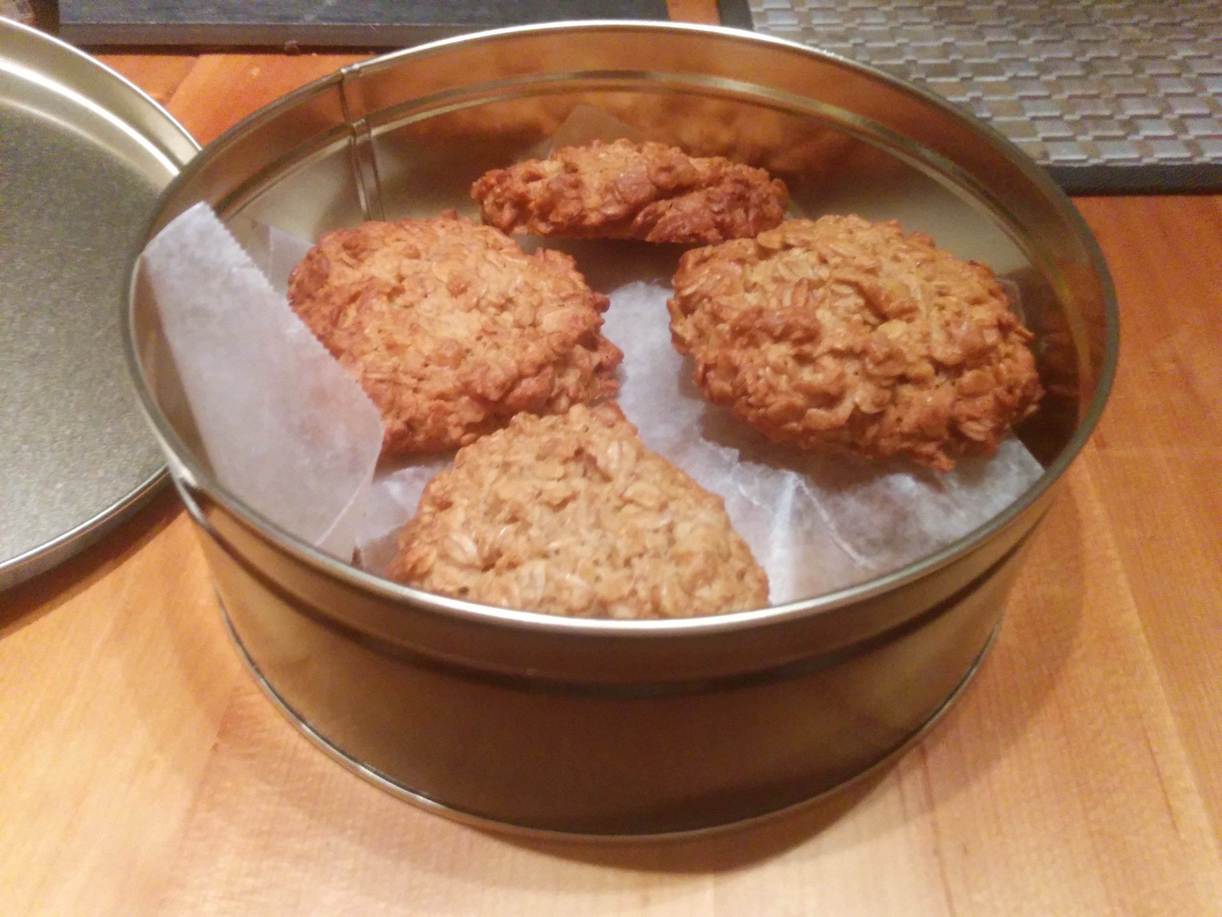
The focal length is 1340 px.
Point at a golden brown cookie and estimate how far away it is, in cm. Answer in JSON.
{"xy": [575, 527], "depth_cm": 26.3}
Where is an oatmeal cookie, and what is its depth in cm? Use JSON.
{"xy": [856, 341], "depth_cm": 29.2}
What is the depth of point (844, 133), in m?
0.34
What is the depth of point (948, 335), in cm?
29.5
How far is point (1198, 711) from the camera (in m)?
0.29
